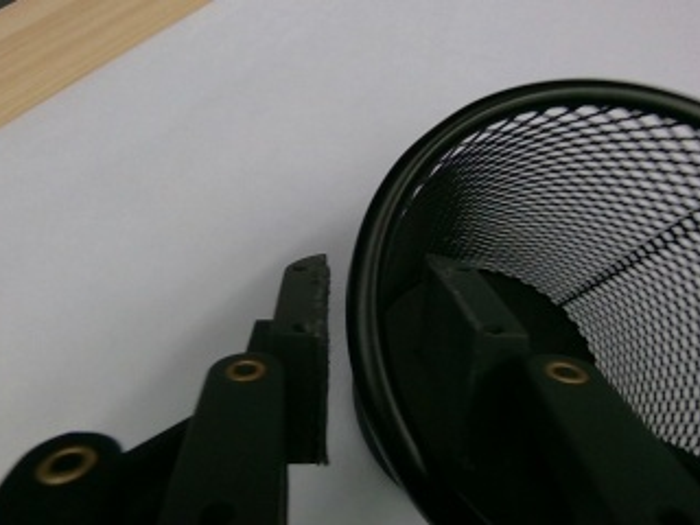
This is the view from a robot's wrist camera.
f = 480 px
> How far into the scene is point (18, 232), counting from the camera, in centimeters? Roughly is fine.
approximately 19cm
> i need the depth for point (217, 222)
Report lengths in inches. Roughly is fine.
approximately 8in
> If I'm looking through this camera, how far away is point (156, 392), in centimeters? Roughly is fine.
approximately 17cm
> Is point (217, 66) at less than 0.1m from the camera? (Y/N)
N
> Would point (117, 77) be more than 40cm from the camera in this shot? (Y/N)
N
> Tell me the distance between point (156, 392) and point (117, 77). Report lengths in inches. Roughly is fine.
approximately 6in
